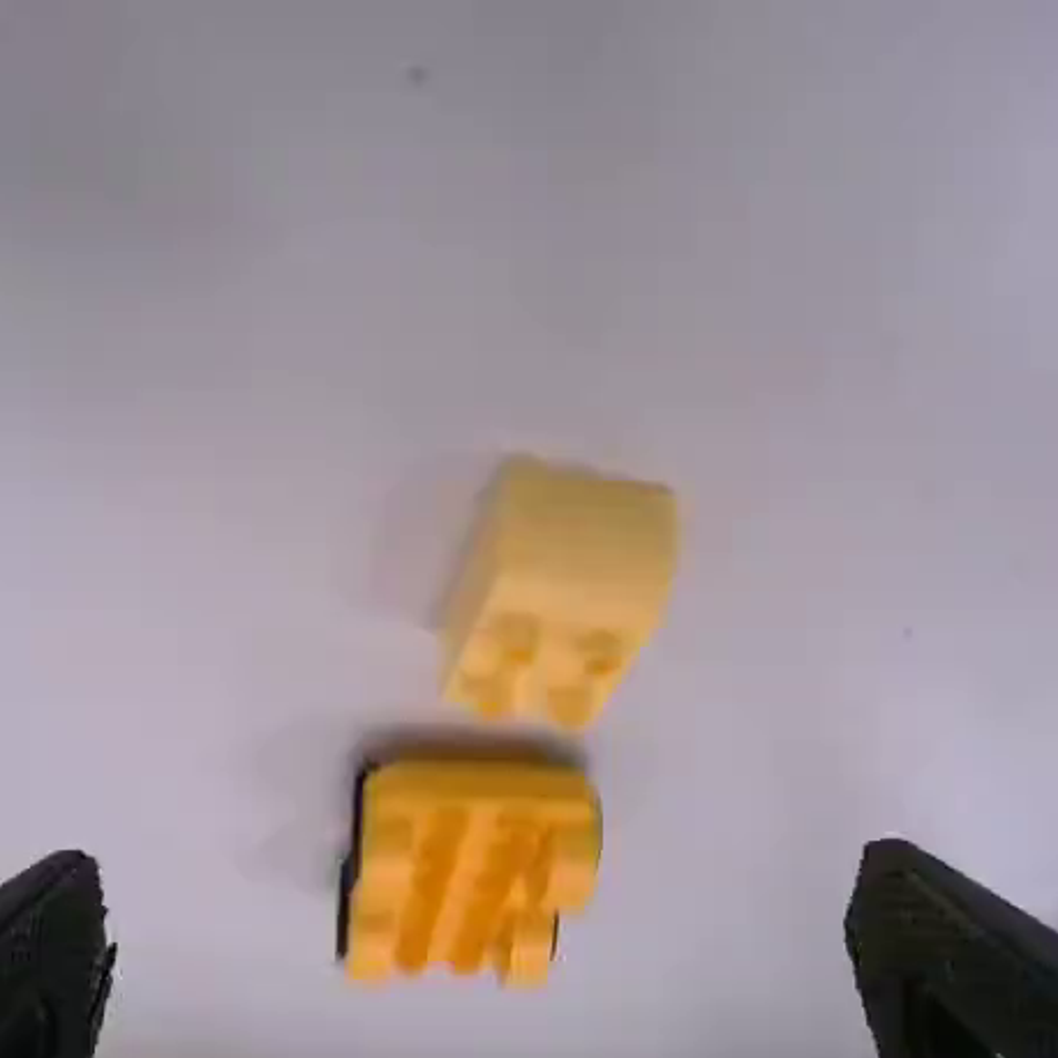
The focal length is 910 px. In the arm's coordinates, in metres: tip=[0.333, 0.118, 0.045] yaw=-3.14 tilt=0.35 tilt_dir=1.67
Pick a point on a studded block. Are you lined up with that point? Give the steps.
Studded block: at (576, 555)
Spot straight below the gripper: (463, 428)
Error right in the image ≈ 0.019 m
Error up in the image ≈ -0.018 m
Image right, in the arm's axes = (cos(yaw), sin(yaw)) = (cos(-3.14), sin(-3.14)) = (-1.000, -0.002)
Image up, in the arm's axes = (-sin(yaw), cos(yaw)) = (0.002, -1.000)
Move = error right · image right + error up · image up = 0.019 · (-1.000, -0.002) + (-0.018) · (0.002, -1.000) = (-0.019, 0.018) m
Goal = tip + move = (0.333, 0.118) + (-0.019, 0.018) = (0.314, 0.136) m
Length of the move = √((-0.019)² + 0.018²) = 0.026 m
Lined up (within 0.02 m)? 0.026 ≥ 0.02, so no
